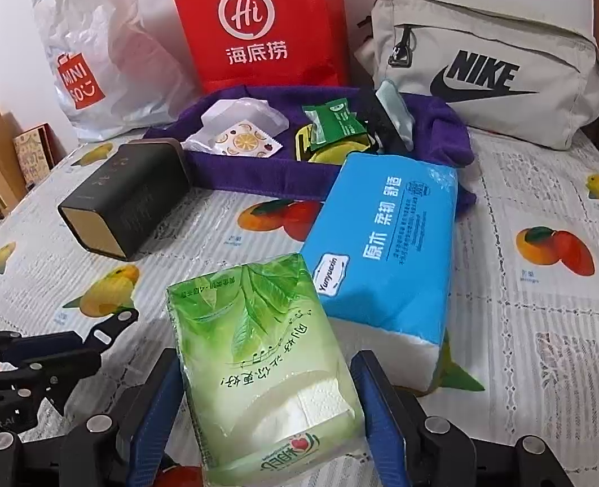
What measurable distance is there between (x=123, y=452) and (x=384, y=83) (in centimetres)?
41.4

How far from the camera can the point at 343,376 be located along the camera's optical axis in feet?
0.319

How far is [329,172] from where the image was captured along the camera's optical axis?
29.9 cm

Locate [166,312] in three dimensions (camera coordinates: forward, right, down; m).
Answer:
(0.246, -0.101, 0.052)

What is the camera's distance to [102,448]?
0.200ft

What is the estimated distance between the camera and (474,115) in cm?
39.1

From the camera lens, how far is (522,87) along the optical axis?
0.339 meters

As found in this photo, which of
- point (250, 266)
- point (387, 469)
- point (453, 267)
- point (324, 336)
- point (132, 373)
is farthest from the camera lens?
point (453, 267)

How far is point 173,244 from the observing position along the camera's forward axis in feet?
1.000

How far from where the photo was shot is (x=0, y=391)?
4.17 inches

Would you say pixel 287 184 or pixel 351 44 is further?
pixel 351 44

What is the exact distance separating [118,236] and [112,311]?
0.067 meters

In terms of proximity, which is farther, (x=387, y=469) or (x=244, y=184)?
(x=244, y=184)

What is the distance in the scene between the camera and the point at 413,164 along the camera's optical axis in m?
0.242

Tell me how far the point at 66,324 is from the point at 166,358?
209 millimetres

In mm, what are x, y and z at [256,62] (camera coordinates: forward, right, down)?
(466, -58, -270)

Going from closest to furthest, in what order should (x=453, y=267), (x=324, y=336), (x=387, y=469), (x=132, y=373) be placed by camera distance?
(x=387, y=469) → (x=324, y=336) → (x=132, y=373) → (x=453, y=267)

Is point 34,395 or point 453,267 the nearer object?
point 34,395

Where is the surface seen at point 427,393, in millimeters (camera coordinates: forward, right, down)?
(179, 76, 85)

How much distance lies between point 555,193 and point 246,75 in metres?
0.447

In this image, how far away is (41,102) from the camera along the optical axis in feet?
2.260

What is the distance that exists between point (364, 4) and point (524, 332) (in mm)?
535

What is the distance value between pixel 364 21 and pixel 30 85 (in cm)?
83.4
